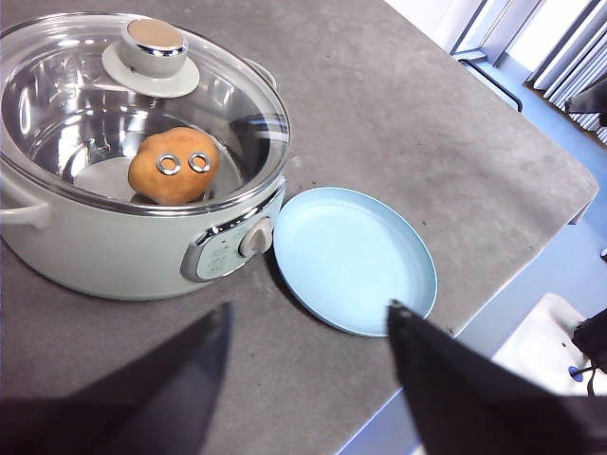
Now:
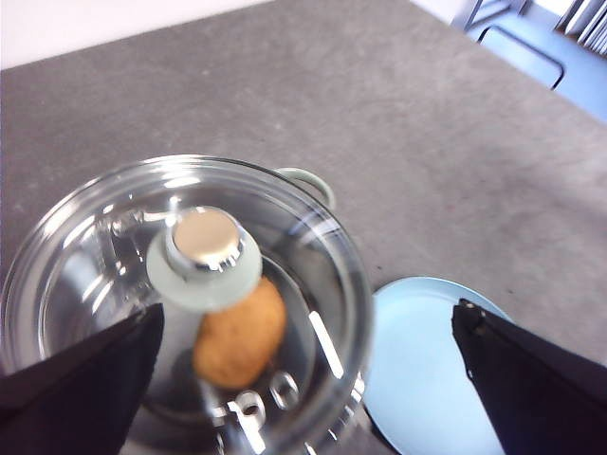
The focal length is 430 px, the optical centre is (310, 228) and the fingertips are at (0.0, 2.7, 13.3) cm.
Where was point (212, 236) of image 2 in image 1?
[161, 40]
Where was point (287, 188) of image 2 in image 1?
[237, 66]
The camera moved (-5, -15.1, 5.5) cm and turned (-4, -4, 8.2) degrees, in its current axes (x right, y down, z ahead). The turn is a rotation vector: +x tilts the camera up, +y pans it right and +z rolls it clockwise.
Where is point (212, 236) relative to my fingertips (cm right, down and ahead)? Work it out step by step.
Match in image 1: (161, 40)
Lens distortion: small
Corrected for the turn = (161, 40) rotated by (4, 4, -8.2) degrees = (162, 30)
Parallax in y = 30 - 236 = -206 px
Pixels from centre = 30 - 228 = -198 px
Depth = (focal length * move down - pixels from centre * move ahead) / parallax = (430 * (-15.1) - (-198) * 5.5) / (-206) = (-6493 - (-1089)) / (-206) = -5404 / (-206) = 26.2 cm
Right of the camera = (x - centre x) * depth / focal length = (212 - 310) * 26.2 / 430 = -6.0 cm
Down from the camera = (y - centre y) * depth / focal length = (236 - 228) * 26.2 / 430 = 0.5 cm
Offset = (right, down, depth) - fingertips = (-6.0, 0.5, 26.2) - (0.0, 2.7, 13.3) = (-6.0, -2.2, 12.9) cm
Between the fingers? no
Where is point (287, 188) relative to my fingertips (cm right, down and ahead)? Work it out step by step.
Match in image 1: (237, 66)
Lens distortion: small
Corrected for the turn = (237, 66) rotated by (4, 4, -8.2) degrees = (241, 43)
Parallax in y = 43 - 188 = -145 px
Pixels from centre = 43 - 228 = -185 px
Depth = (focal length * move down - pixels from centre * move ahead) / parallax = (430 * (-15.1) - (-185) * 5.5) / (-145) = (-6493 - (-1017.5)) / (-145) = -5475.5 / (-145) = 37.8 cm
Right of the camera = (x - centre x) * depth / focal length = (287 - 310) * 37.8 / 430 = -2.0 cm
Down from the camera = (y - centre y) * depth / focal length = (188 - 228) * 37.8 / 430 = -3.5 cm
Offset = (right, down, depth) - fingertips = (-2.0, -3.5, 37.8) - (0.0, 2.7, 13.3) = (-2.0, -6.2, 24.5) cm
Between the fingers? no
